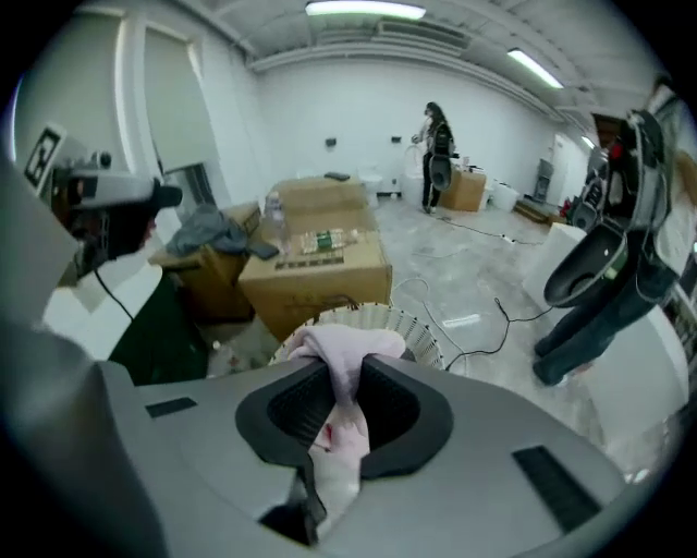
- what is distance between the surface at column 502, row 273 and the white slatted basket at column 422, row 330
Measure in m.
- 1.35 meters
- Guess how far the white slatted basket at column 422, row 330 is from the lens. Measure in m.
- 0.44 meters
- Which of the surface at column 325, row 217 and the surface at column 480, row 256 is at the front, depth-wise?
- the surface at column 325, row 217
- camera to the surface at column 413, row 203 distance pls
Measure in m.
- 2.47 meters
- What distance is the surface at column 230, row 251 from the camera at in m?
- 0.65 meters
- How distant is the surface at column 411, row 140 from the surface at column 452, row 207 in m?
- 1.37 meters
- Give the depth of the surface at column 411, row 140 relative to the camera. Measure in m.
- 2.26 meters
